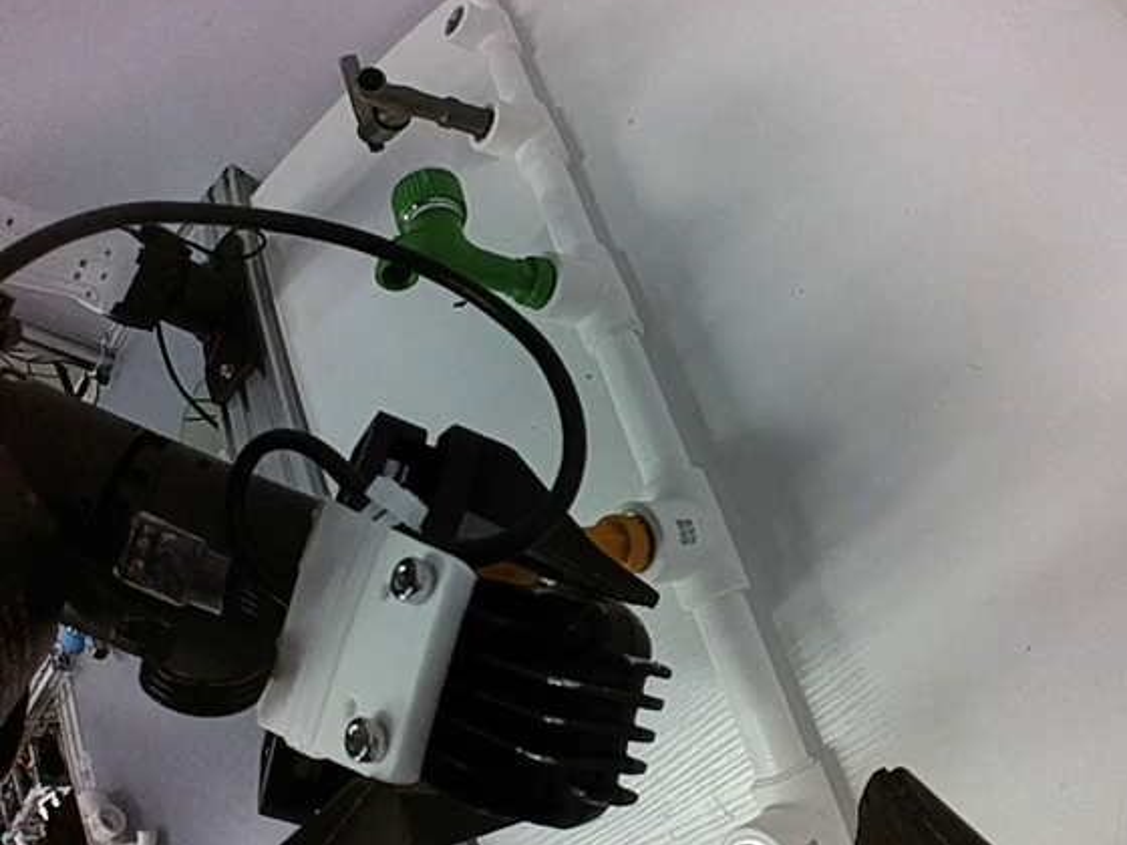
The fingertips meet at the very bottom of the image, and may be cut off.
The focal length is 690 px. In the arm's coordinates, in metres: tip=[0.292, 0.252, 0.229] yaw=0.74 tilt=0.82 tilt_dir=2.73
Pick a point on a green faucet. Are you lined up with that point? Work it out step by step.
Green faucet: at (427, 198)
Where the gripper would land if it went straight down: (835, 696)
Gap right in the picture ≈ -0.159 m
Gap up in the picture ≈ 0.234 m
Picture right, in the arm's axes = (cos(yaw), sin(yaw)) = (cos(0.74), sin(0.74)) = (0.738, 0.674)
Picture up, in the arm's axes = (-sin(yaw), cos(yaw)) = (-0.674, 0.738)
Move = gap right × picture right + gap up × picture up = -0.159 × (0.738, 0.674) + 0.234 × (-0.674, 0.738) = (-0.275, 0.066) m
Goal = tip + move = (0.292, 0.252) + (-0.275, 0.066) = (0.017, 0.318) m
Length of the move = √((-0.275)² + 0.066²) = 0.283 m
Lined up (within 0.02 m)? 0.283 ≥ 0.02, so no
